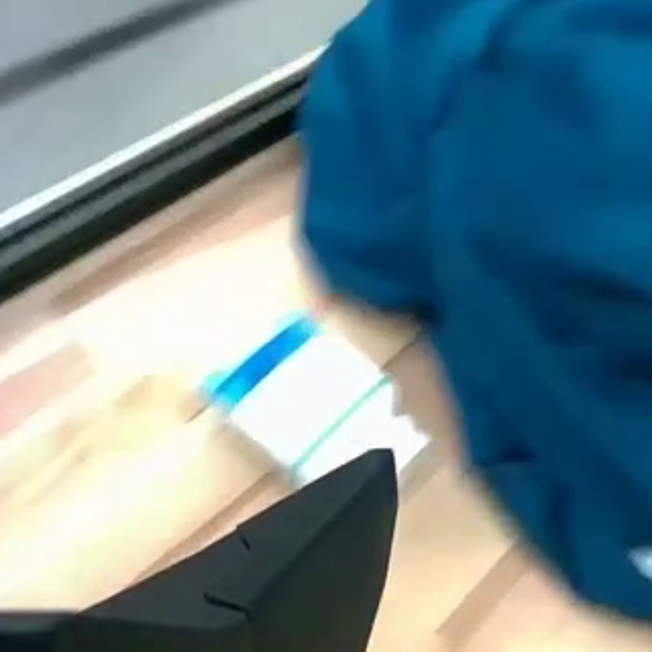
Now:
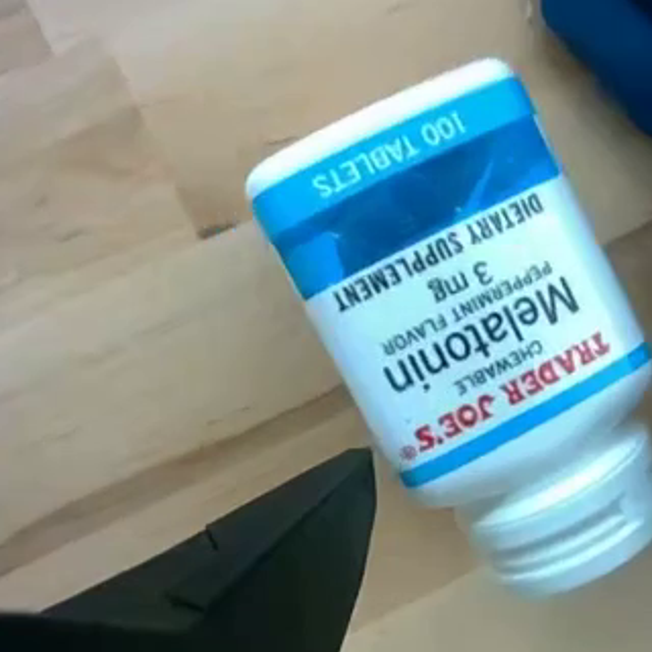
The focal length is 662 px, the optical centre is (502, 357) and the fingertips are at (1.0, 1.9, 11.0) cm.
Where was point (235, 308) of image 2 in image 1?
[211, 448]
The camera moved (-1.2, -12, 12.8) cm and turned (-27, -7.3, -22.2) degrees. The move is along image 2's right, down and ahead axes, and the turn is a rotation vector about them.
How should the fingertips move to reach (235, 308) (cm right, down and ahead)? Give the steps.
Match in image 1: (211, 448)
Lens distortion: small
Without the rotation = (211, 448) rotated by (27, 7.3, 22.2) degrees = (335, 29)
Disparity in y = 29 − 308 = -279 px
Pixels from centre = 29 − 357 = -328 px
Depth = (focal length × move down − pixels from centre × move ahead) / disparity = (662 × (-12) − (-328) × 12.8) / (-279) = (-7944 − (-4198.4)) / (-279) = -3745.6 / (-279) = 13.4 cm
Right of the camera = (x − centre x) × depth / focal length = (235 − 502) × 13.4 / 662 = -5.4 cm
Down from the camera = (y − centre y) × depth / focal length = (308 − 357) × 13.4 / 662 = -1.0 cm
From the fingertips = (right, down, depth) − fingertips = (-5.4, -1.0, 13.4) − (1.0, 1.9, 11.0) = (-6.4, -2.9, 2.4) cm
Between the fingers? no
